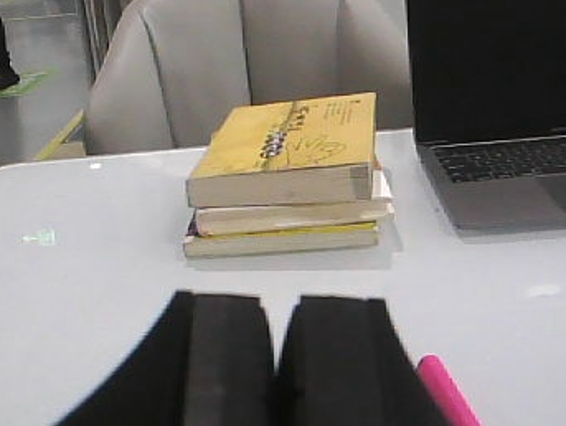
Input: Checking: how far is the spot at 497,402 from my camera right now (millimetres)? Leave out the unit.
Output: 438
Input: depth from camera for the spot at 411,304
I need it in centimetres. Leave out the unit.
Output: 54.1
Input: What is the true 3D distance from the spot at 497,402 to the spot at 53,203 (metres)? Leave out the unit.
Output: 0.497
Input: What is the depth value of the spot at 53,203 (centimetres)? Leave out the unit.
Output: 78.7
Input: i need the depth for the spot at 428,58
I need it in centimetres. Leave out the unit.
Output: 80.3
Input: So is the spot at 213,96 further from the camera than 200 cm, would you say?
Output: no
